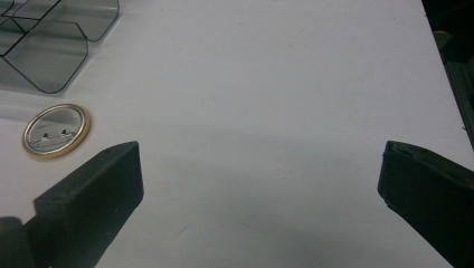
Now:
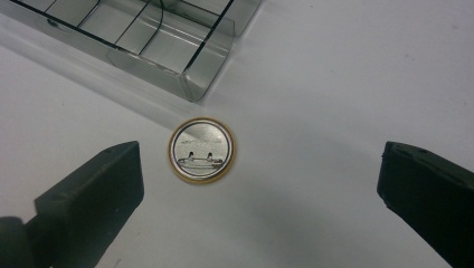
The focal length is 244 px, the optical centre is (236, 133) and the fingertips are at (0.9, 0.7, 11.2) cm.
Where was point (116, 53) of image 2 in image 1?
out of view
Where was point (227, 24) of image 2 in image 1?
[68, 26]
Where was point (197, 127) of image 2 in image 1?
[53, 113]
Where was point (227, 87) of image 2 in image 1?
[89, 81]
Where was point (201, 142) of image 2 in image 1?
[56, 123]
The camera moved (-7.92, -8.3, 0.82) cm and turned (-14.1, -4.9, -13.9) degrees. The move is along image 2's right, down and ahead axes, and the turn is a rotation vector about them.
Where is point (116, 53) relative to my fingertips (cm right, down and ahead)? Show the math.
Same point in image 1: out of view, so can't triangulate
Estimated depth ≈ 13.7 cm
Right of the camera = (x − centre x) × depth ÷ focal length = (116 − 236) × 13.7 ÷ 244 = -6.7 cm
Down from the camera = (y − centre y) × depth ÷ focal length = (53 − 133) × 13.7 ÷ 244 = -4.5 cm
From the fingertips = (right, down, depth) − fingertips = (-6.7, -4.5, 13.7) − (0.9, 0.7, 11.2) = (-7.6, -5.2, 2.5) cm
Between the fingers? no
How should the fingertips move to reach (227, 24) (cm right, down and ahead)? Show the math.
Same point in image 1: (68, 26)
Lens distortion: small
Without the rotation = (68, 26) rotated by (14.1, 4.9, 13.9) degrees = (112, -89)
Disparity in x = 112 − 227 = -115 px
Pixels from centre = 112 − 236 = -124 px
Depth = (focal length × move right − pixels from centre × move ahead) ÷ disparity = (244 × (-7.92) − (-124) × 0.82) ÷ (-115) = (-1932.48 − (-101.68)) ÷ (-115) = -1830.8 ÷ (-115) = 15.9 cm
Right of the camera = (x − centre x) × depth ÷ focal length = (227 − 236) × 15.9 ÷ 244 = -0.6 cm
Down from the camera = (y − centre y) × depth ÷ focal length = (24 − 133) × 15.9 ÷ 244 = -7.1 cm
From the fingertips = (right, down, depth) − fingertips = (-0.6, -7.1, 15.9) − (0.9, 0.7, 11.2) = (-1.5, -7.8, 4.7) cm
Between the fingers? no
